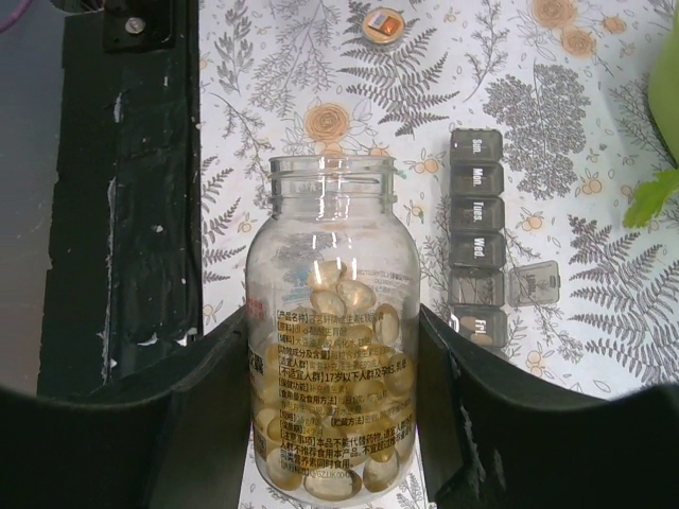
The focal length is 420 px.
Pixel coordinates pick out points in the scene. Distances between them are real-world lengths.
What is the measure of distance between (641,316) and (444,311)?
0.144 m

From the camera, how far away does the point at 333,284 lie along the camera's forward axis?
102 mm

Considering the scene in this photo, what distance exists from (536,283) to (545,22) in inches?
10.40

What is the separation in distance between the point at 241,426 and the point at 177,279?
0.247 meters

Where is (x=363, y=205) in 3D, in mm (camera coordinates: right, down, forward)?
(6, -13, 103)

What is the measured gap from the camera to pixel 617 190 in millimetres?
331

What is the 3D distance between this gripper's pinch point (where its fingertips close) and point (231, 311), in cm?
19.5

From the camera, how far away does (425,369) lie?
0.117 meters

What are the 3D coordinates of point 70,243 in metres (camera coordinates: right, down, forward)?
(-0.228, -0.013, 0.349)

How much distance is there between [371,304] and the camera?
0.341 feet

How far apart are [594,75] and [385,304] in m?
0.374

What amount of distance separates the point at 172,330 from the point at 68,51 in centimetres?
30.5

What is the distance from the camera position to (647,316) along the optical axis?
0.303m

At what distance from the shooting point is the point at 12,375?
0.322 meters

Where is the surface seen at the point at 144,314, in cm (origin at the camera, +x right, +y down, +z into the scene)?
(-15.5, 4.4, 33.0)

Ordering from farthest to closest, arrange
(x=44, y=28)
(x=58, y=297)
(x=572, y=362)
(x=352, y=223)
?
1. (x=44, y=28)
2. (x=58, y=297)
3. (x=572, y=362)
4. (x=352, y=223)

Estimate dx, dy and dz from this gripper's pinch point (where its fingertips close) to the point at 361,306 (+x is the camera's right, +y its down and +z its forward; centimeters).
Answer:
(0.7, -0.7, -4.6)

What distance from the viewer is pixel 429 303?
316 mm

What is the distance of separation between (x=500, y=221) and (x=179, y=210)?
259 millimetres

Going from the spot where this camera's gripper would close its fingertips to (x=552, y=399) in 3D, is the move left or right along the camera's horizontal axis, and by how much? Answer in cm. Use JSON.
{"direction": "right", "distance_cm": 3.5}

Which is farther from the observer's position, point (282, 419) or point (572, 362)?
point (572, 362)

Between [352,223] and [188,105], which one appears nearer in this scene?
[352,223]

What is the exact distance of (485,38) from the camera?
379 millimetres

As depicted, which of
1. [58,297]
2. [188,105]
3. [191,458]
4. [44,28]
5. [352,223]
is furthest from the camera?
[44,28]

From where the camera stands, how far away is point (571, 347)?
0.301 meters

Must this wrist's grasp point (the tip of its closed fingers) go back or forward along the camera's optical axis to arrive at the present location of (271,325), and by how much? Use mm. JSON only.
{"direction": "back", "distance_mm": 41}
